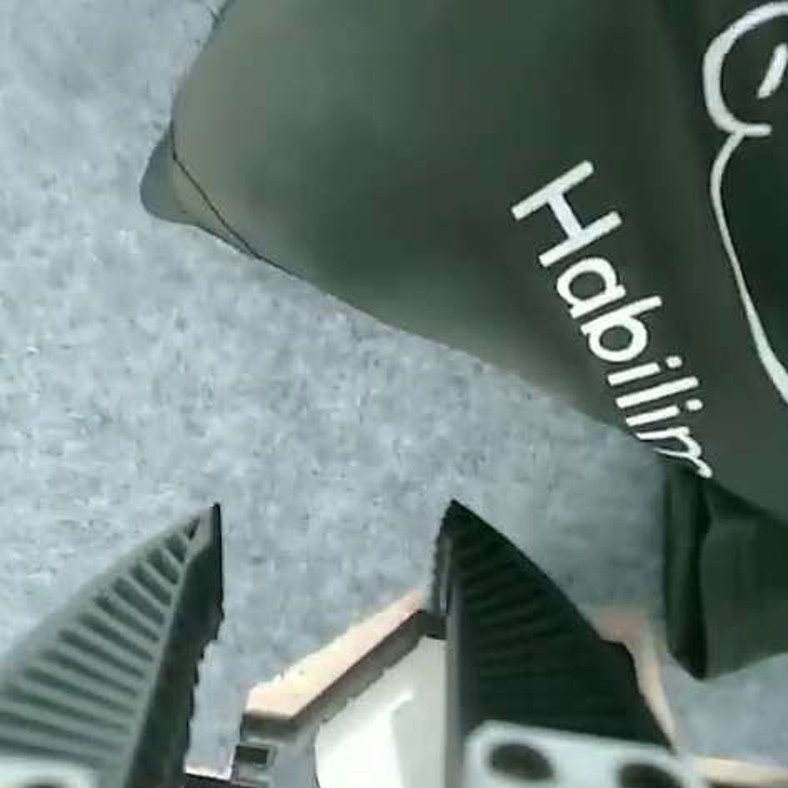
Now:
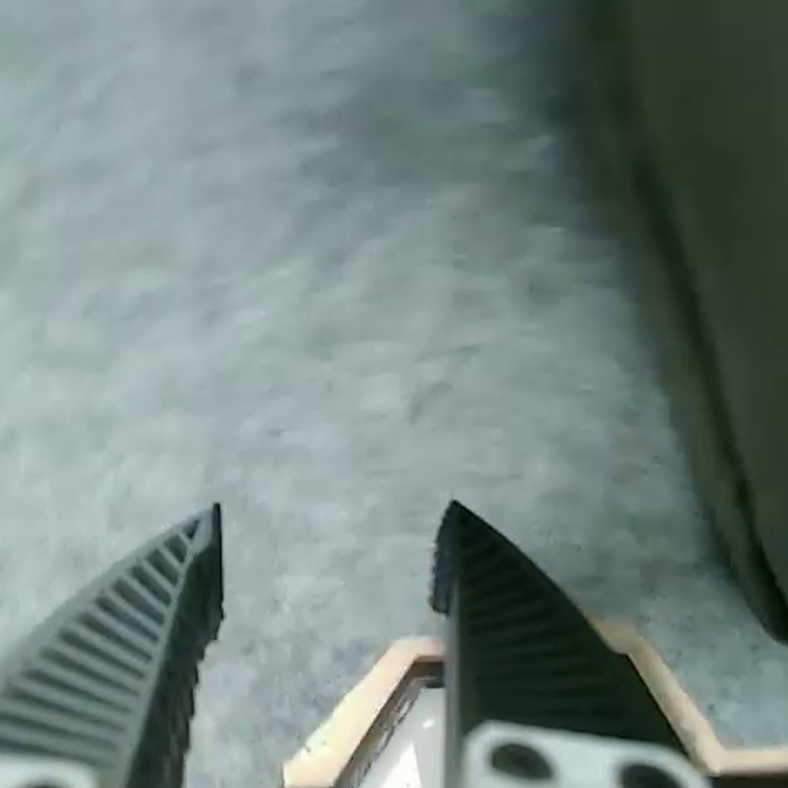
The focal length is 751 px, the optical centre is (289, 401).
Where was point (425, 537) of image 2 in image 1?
[478, 488]
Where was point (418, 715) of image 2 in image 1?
[414, 666]
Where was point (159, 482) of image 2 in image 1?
[219, 366]
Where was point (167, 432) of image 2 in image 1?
[245, 313]
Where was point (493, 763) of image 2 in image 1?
on the gripper
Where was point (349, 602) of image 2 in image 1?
[379, 538]
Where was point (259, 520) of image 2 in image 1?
[313, 432]
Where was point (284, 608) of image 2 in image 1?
[310, 531]
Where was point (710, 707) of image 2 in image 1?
[686, 709]
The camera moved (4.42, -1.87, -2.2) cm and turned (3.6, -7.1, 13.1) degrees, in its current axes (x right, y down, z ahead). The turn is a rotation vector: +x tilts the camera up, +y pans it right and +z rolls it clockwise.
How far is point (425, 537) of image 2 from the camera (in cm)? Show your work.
Match in image 1: (478, 488)
Lens distortion: small
Without the rotation = (478, 488) rotated by (-3.6, 7.1, -13.1) degrees = (603, 482)
Shift in x = 603 − 425 = 178 px
Pixels from centre = 603 − 289 = 314 px
Depth = (focal length × move right − pixels from centre × move ahead) / shift = (751 × 4.42 − 314 × (-2.2)) / 178 = (3319.42 − (-690.8)) / 178 = 4010.22 / 178 = 22.5 cm
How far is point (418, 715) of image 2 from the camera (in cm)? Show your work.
Match in image 1: (414, 666)
Lens distortion: small
Without the rotation = (414, 666) rotated by (-3.6, 7.1, -13.1) degrees = (582, 682)
Shift in x = 582 − 418 = 164 px
Pixels from centre = 582 − 289 = 293 px
Depth = (focal length × move right − pixels from centre × move ahead) / shift = (751 × 4.42 − 293 × (-2.2)) / 164 = (3319.42 − (-644.6)) / 164 = 3964.02 / 164 = 24.2 cm
